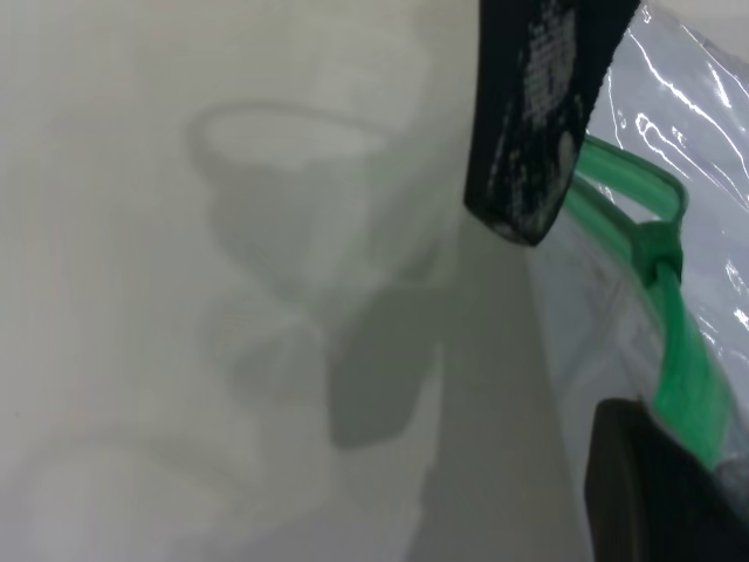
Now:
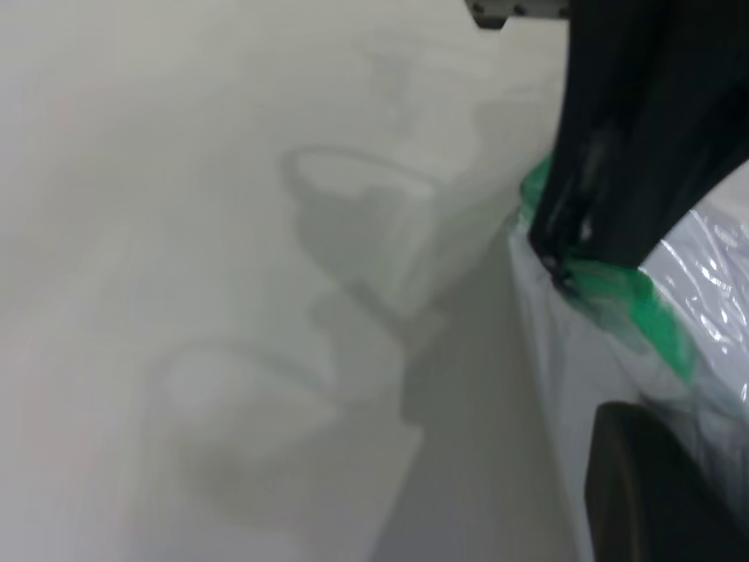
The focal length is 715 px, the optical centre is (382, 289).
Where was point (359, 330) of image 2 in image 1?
[269, 310]
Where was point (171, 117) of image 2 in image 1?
[18, 58]
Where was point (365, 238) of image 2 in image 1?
[272, 188]
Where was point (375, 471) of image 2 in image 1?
[291, 492]
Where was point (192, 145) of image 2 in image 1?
[45, 92]
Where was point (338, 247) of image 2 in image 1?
[237, 205]
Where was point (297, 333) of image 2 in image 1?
[189, 325]
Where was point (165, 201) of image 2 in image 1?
[13, 172]
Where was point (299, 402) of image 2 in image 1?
[193, 415]
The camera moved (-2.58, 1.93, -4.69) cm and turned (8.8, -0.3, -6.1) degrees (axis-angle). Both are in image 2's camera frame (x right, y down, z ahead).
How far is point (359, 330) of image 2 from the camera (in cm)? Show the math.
Same point in image 1: (269, 310)
Lens distortion: small
Without the rotation = (269, 310) rotated by (-8.8, 0.3, 6.1) degrees = (264, 409)
Shift in x = 264 - 359 = -95 px
Pixels from centre = 264 - 382 = -118 px
Depth = (focal length * move right - pixels from centre * move ahead) / shift = (715 * (-2.58) - (-118) * (-4.69)) / (-95) = (-1844.7 - 553.42) / (-95) = -2398.12 / (-95) = 25.2 cm
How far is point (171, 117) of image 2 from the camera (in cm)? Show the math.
Same point in image 1: (18, 58)
Lens distortion: small
Without the rotation = (18, 58) rotated by (-8.8, 0.3, 6.1) degrees = (57, 140)
Shift in x = 57 - 171 = -114 px
Pixels from centre = 57 - 382 = -325 px
Depth = (focal length * move right - pixels from centre * move ahead) / shift = (715 * (-2.58) - (-325) * (-4.69)) / (-114) = (-1844.7 - 1524.25) / (-114) = -3368.95 / (-114) = 29.6 cm
